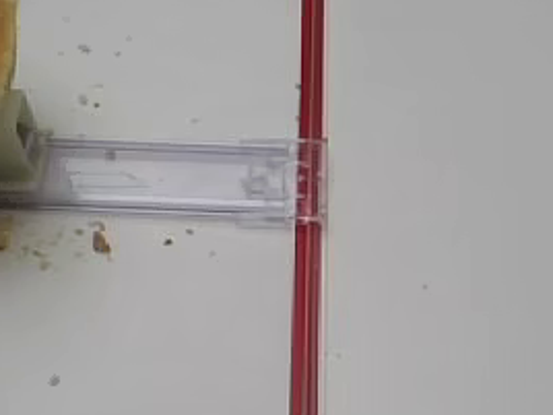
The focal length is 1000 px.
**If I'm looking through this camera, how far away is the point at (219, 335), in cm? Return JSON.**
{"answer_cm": 37.3}

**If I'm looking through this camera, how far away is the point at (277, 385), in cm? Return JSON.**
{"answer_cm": 36.3}

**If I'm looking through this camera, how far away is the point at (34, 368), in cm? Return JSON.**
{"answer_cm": 36.5}

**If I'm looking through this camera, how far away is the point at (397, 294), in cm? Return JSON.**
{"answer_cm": 38.4}

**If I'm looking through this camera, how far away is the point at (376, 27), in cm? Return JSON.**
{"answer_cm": 46.0}

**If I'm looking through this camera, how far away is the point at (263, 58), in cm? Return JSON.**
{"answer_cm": 44.8}

